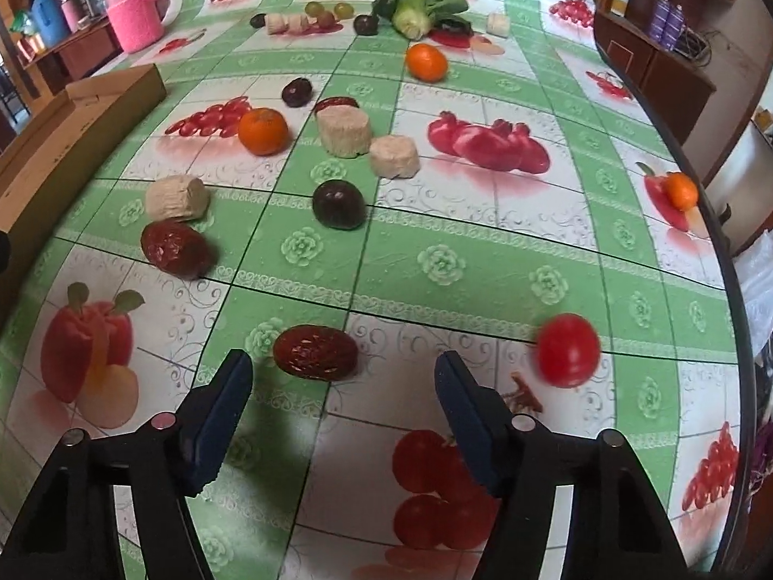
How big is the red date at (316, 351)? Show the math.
Real size ≈ 3.2 cm
Opposite edges: (273, 346), (357, 357)
Size in the image = √((357 − 273)² + (357 − 346)²) = 85 px
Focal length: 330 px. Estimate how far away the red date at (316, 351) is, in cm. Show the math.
Depth = focal length × real size ÷ size in the image = 330 × 3.2 ÷ 85 = 12.4 cm
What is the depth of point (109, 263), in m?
0.166
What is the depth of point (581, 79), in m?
0.260
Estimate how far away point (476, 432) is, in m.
0.075
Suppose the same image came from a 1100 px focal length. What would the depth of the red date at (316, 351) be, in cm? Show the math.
Depth = focal length × real size ÷ size in the image = 1100 × 3.2 ÷ 85 = 41.4 cm
